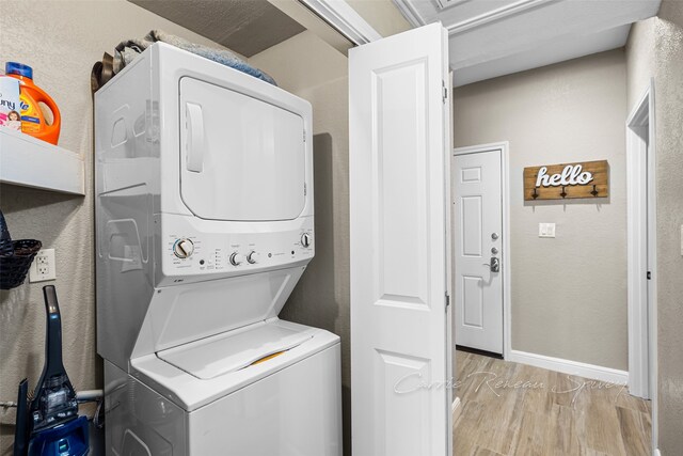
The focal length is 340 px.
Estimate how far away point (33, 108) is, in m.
1.144
